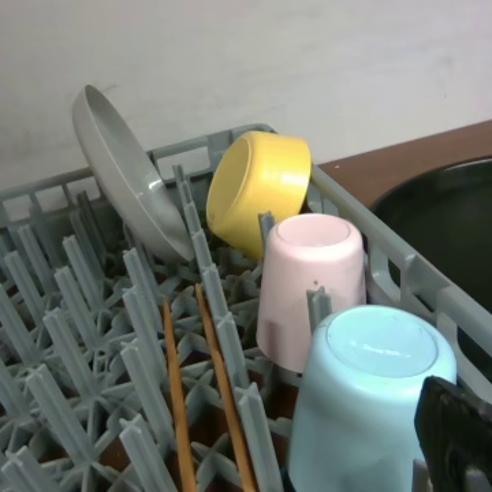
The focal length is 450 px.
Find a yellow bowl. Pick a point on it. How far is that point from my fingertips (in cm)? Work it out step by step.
Where the fingertips would meet: at (200, 403), depth ~ 9.5 cm
Yellow bowl: at (260, 183), depth ~ 35.4 cm
Ahead = object depth - fingertip depth = 35.4 - 9.5 = 25.9 cm
Right of the fingertips ~ 4.5 cm
Down from the fingertips ~ -8.4 cm
Distance = sqrt(ahead**2 + right**2 + down**2) = sqrt(25.9**2 + 4.5**2 + (-8.4)**2) = 27.6 cm
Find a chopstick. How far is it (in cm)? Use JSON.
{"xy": [178, 398], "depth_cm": 29.1}
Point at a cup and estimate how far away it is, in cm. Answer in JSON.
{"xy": [377, 350], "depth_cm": 18.1}
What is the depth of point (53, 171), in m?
0.59
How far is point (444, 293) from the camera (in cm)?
21.1
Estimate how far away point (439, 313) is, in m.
0.22
